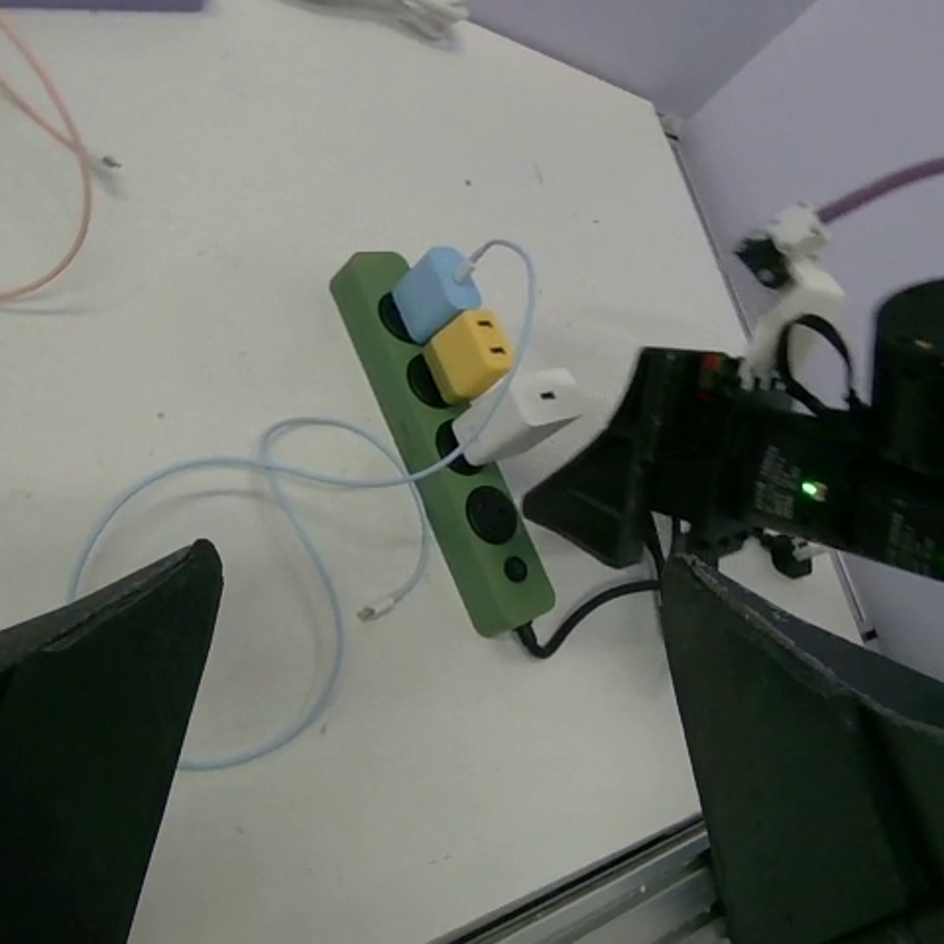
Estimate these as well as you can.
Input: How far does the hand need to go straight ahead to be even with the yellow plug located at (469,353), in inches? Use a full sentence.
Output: Projected onto the approach axis, the distance from the fingertips to the yellow plug located at (469,353) comes to 10.0 in.
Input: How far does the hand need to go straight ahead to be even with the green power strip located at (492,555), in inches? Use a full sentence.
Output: Projected onto the approach axis, the distance from the fingertips to the green power strip located at (492,555) comes to 6.7 in.
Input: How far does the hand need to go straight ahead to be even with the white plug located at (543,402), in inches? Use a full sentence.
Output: Projected onto the approach axis, the distance from the fingertips to the white plug located at (543,402) comes to 8.9 in.
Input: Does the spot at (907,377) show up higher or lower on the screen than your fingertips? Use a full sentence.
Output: In the photo, the spot at (907,377) appears higher than the fingertips.
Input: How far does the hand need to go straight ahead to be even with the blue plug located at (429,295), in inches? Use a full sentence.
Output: Projected onto the approach axis, the distance from the fingertips to the blue plug located at (429,295) comes to 11.4 in.
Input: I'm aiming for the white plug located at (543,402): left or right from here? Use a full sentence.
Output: Measured against the claw, the white plug located at (543,402) lies right.
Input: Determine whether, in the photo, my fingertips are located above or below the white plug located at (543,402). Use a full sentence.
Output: The fingertips appear below the white plug located at (543,402) in the photo.
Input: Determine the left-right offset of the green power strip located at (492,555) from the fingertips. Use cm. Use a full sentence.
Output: The sideways correction needed to align the end effector with the green power strip located at (492,555) is 1.7 cm to the right.
